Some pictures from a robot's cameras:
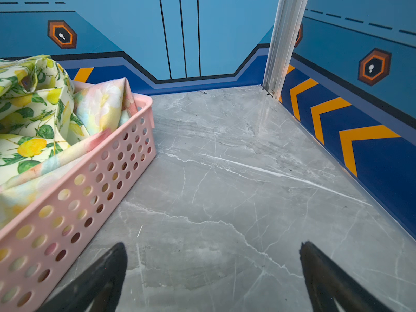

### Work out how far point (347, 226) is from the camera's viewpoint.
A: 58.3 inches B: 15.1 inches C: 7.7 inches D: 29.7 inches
C

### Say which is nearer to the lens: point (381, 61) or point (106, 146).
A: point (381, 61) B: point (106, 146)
B

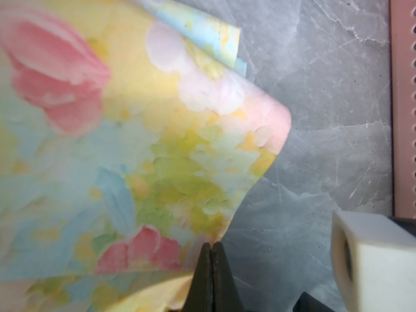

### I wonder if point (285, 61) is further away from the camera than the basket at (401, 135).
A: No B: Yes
A

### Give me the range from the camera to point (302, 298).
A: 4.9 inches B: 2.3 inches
A

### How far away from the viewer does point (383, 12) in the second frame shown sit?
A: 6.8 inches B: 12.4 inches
A

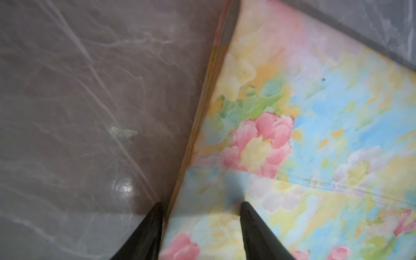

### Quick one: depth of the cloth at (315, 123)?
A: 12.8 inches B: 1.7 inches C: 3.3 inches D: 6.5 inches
C

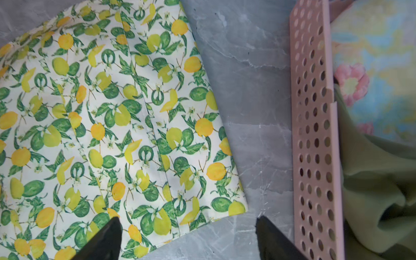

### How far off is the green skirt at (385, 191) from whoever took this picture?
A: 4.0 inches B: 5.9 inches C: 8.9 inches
B

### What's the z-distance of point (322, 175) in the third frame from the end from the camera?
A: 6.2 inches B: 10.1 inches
A

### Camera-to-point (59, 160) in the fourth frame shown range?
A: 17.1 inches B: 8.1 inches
B

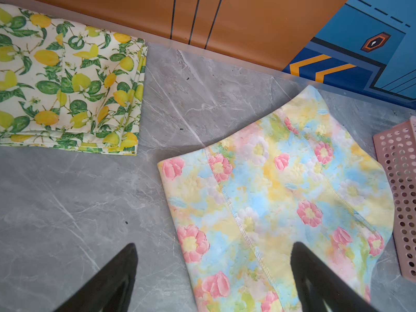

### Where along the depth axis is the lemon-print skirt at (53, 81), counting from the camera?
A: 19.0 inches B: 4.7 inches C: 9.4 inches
C

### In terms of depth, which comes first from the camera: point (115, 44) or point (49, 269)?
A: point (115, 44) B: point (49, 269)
B

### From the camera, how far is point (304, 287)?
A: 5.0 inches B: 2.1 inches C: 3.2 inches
C

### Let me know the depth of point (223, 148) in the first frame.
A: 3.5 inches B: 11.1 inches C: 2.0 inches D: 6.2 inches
B

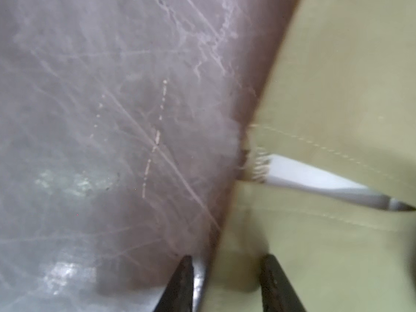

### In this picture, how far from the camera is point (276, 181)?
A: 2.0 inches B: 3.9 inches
B

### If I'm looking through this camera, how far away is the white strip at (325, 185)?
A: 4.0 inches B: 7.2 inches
A

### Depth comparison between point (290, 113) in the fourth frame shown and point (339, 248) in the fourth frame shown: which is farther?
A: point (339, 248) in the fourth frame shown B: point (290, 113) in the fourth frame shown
B

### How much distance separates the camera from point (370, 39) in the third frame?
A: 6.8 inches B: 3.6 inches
B

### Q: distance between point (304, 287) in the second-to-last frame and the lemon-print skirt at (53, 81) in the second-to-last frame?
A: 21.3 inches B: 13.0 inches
B

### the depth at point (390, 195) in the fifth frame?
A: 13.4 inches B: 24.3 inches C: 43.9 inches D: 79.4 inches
A

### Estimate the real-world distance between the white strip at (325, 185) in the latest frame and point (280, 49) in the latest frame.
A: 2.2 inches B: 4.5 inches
A

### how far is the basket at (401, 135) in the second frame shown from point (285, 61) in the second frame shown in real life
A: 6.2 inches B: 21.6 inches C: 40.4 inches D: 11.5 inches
A

